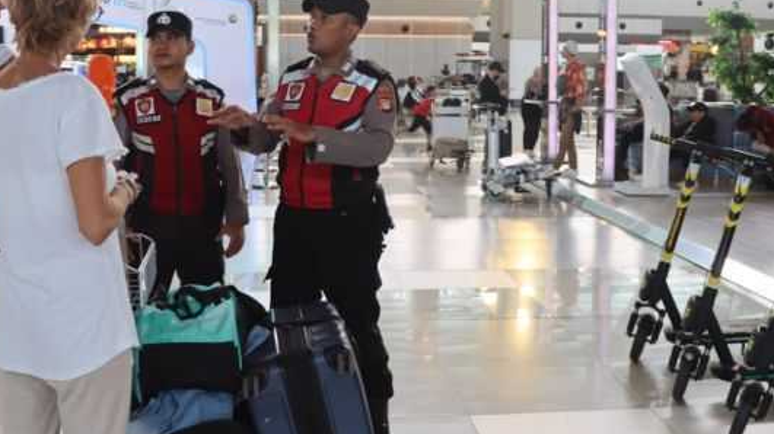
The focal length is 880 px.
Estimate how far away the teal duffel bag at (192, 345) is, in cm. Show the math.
Edge pixels: (135, 319), (267, 319)
Real span ~ 31.5 cm
Apparent span = 267 - 135 = 132 px
Distance = focal length * real span / apparent span = 880 * 31.5 / 132 = 210.0 cm
